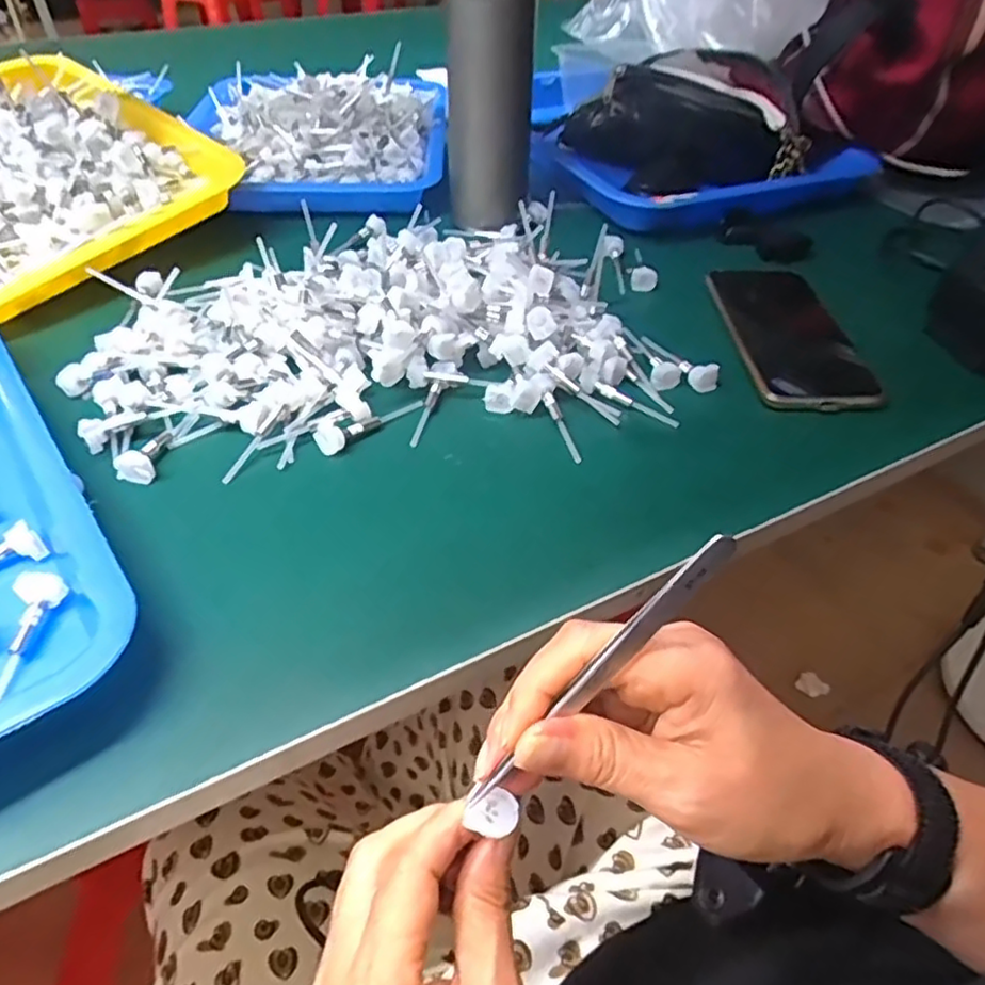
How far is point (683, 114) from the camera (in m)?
0.572
